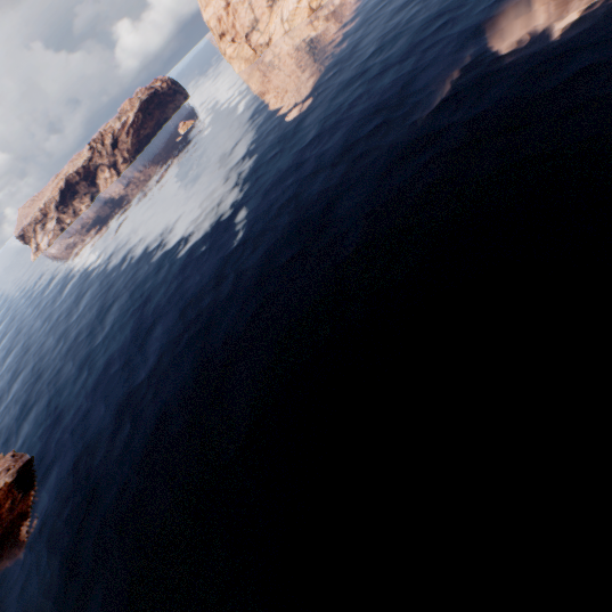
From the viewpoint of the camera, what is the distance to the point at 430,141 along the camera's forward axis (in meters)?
36.0

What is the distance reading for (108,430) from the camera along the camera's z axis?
131 feet

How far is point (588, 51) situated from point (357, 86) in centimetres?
3154

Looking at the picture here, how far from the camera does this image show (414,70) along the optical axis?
47.0 metres

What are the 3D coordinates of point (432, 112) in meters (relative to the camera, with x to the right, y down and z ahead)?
(13.23, -20.43, 38.82)

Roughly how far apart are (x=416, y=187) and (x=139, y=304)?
43.4 metres

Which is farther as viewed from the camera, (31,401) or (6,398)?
(6,398)

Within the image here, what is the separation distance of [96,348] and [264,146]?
143 feet

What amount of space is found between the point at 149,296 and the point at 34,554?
32.8 meters

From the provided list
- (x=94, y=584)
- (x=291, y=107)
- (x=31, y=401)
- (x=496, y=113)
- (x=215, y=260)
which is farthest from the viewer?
(x=291, y=107)

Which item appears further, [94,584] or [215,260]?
[215,260]

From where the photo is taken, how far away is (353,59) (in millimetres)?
62639

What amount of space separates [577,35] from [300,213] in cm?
2923

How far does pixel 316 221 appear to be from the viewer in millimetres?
39710

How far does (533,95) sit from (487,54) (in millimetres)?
11828

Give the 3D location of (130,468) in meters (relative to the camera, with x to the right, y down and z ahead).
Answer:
(-16.51, 15.24, 33.68)

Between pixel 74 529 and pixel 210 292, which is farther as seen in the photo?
pixel 210 292

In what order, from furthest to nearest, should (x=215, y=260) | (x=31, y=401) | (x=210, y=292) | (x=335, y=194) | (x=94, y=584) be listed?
1. (x=31, y=401)
2. (x=215, y=260)
3. (x=210, y=292)
4. (x=335, y=194)
5. (x=94, y=584)

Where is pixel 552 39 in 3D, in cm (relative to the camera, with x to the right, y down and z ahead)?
(2248, -2447, 3412)

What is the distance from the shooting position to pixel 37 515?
126ft

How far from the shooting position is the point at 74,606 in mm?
27860

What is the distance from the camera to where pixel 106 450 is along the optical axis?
37769 millimetres

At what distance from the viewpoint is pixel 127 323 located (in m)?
54.3
